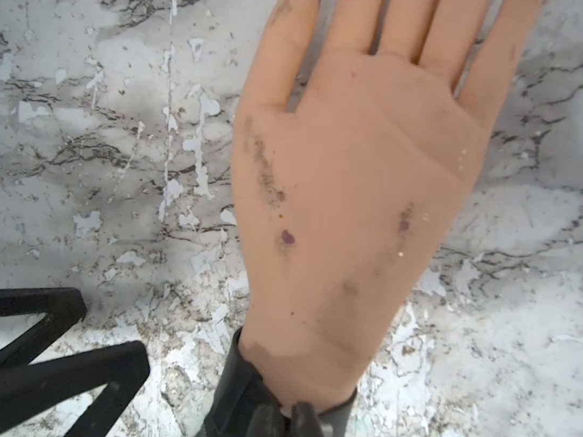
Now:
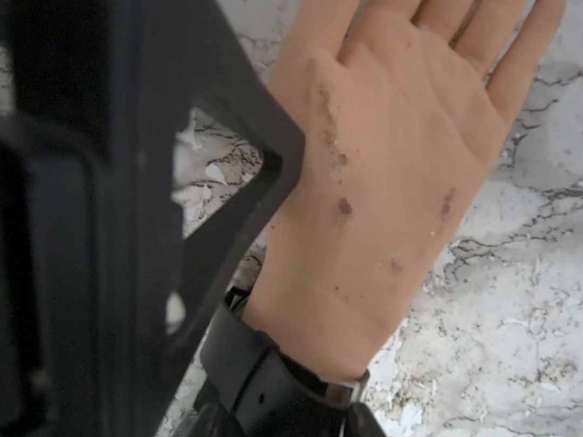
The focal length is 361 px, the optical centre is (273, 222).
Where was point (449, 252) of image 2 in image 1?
[472, 268]
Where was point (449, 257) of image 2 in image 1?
[473, 273]
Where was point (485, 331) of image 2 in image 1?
[530, 350]
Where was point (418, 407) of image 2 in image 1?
[459, 433]
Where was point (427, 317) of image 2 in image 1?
[456, 337]
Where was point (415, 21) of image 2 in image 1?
[371, 50]
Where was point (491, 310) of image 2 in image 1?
[534, 327]
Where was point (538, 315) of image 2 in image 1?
out of view
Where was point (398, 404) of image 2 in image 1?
[435, 429]
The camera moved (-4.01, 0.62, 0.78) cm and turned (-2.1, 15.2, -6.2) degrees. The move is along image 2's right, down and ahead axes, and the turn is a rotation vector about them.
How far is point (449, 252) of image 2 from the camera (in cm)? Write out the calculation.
In image 1: (472, 268)
Lens distortion: small
Corrected for the turn = (472, 268) rotated by (2.1, -15.2, 6.2) degrees = (356, 265)
Shift in x = 356 - 449 = -93 px
Pixels from centre = 356 - 273 = 83 px
Depth = (focal length · move right - pixels from centre · move ahead) / shift = (361 · (-4.01) - 83 · 0.78) / (-93) = (-1447.61 - 64.74) / (-93) = -1512.35 / (-93) = 16.3 cm
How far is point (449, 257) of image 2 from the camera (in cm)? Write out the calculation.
In image 1: (473, 273)
Lens distortion: small
Corrected for the turn = (473, 273) rotated by (2.1, -15.2, 6.2) degrees = (356, 269)
Shift in x = 356 - 449 = -93 px
Pixels from centre = 356 - 273 = 83 px
Depth = (focal length · move right - pixels from centre · move ahead) / shift = (361 · (-4.01) - 83 · 0.78) / (-93) = (-1447.61 - 64.74) / (-93) = -1512.35 / (-93) = 16.3 cm
